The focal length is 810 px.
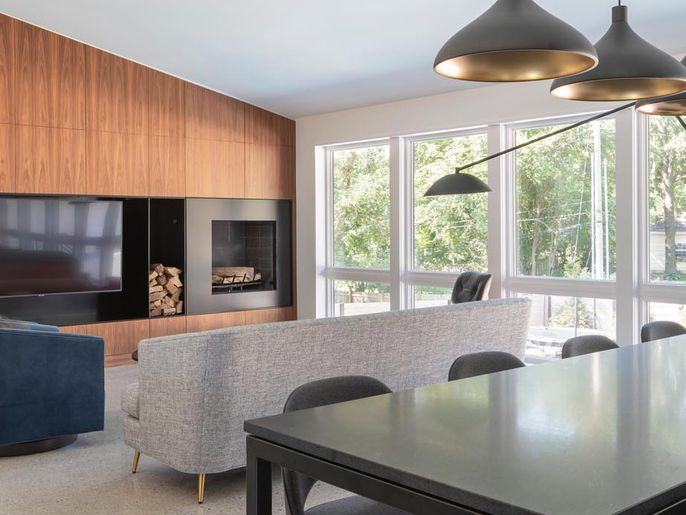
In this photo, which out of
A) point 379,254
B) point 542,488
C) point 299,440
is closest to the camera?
point 542,488

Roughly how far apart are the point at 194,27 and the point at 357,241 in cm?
292

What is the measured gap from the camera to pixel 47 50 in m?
7.03

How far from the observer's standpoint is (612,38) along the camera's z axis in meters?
2.24

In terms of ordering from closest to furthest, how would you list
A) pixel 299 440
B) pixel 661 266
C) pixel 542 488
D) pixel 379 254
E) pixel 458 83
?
1. pixel 542 488
2. pixel 299 440
3. pixel 661 266
4. pixel 458 83
5. pixel 379 254

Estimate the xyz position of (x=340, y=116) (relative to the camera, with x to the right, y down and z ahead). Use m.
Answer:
(-0.02, -1.46, 8.25)

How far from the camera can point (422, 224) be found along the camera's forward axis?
25.5 ft

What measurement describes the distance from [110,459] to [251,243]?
4.25 m

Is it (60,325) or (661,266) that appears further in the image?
(60,325)

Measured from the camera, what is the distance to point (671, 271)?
570 cm

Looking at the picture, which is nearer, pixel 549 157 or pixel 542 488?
pixel 542 488

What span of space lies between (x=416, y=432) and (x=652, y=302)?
433 cm

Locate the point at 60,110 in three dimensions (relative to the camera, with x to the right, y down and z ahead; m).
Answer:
(-2.46, -1.29, 7.11)

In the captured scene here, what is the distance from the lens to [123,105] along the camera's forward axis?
747 cm

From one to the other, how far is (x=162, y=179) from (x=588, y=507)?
22.3ft

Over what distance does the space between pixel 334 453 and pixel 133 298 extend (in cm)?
622

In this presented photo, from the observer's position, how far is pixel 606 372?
2.80m

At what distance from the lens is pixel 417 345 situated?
4428 millimetres

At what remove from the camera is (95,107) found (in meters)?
7.29

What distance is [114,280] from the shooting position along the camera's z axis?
299 inches

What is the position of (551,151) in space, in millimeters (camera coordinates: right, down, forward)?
(1724, -882, 6539)

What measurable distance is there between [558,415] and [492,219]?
4.92m

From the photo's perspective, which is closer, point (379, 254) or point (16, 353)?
point (16, 353)
